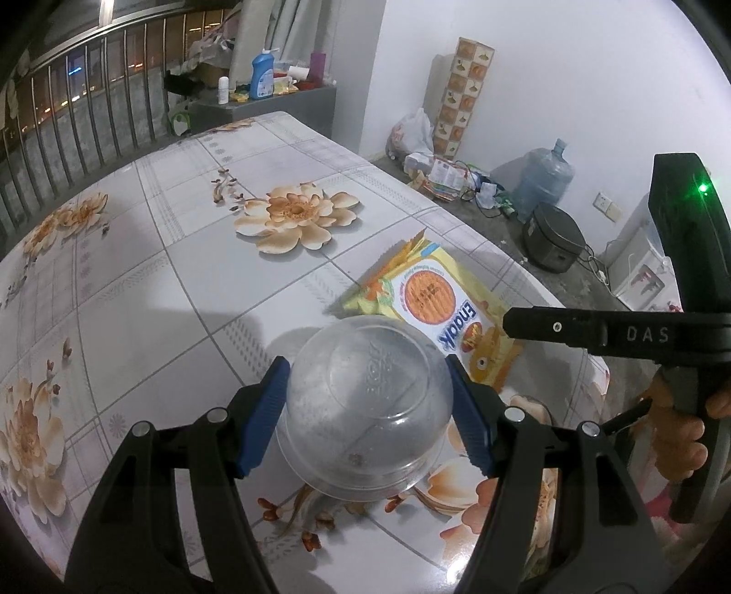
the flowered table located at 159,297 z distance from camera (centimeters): 15.4
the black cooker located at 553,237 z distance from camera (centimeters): 89.8
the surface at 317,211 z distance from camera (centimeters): 23.3
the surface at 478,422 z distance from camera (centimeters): 7.3
